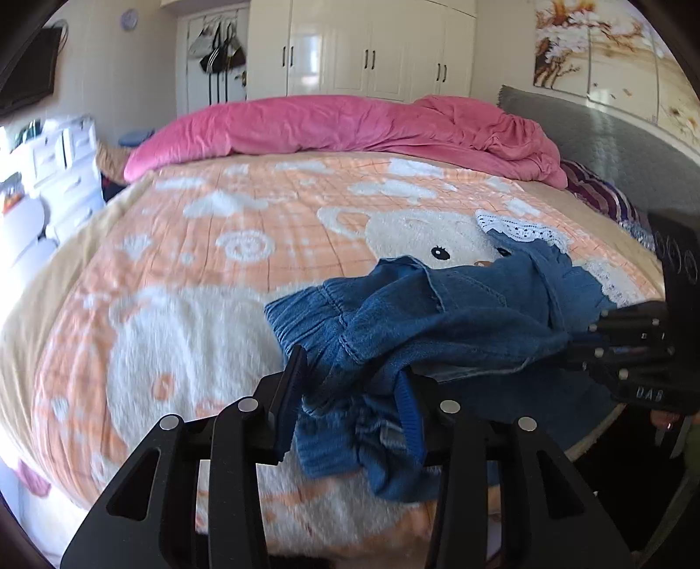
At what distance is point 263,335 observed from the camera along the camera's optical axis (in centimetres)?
20.1

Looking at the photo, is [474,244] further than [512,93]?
No

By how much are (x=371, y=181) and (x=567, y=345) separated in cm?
48.0

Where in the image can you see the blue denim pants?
[459,315]

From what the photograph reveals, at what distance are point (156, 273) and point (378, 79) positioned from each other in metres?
2.846

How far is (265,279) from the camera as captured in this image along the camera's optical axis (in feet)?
0.862

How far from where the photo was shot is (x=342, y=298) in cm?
14.4

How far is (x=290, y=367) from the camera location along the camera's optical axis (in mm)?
98

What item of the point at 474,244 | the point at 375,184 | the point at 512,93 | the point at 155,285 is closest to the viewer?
the point at 155,285

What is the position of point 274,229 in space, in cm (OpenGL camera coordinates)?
(-9.5, 7.7, -33.5)

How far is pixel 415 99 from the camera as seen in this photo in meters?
2.251

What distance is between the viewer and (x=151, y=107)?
1.665 metres

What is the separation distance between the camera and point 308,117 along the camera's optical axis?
720 mm

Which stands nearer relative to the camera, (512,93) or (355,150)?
(355,150)

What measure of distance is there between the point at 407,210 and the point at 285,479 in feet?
1.331

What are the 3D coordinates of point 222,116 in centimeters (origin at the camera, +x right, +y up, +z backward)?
(-39.5, 54.5, -65.7)

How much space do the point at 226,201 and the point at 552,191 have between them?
117.1cm

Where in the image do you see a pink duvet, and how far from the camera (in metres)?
(350, 126), 0.766 metres

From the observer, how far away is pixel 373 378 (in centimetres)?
10.9
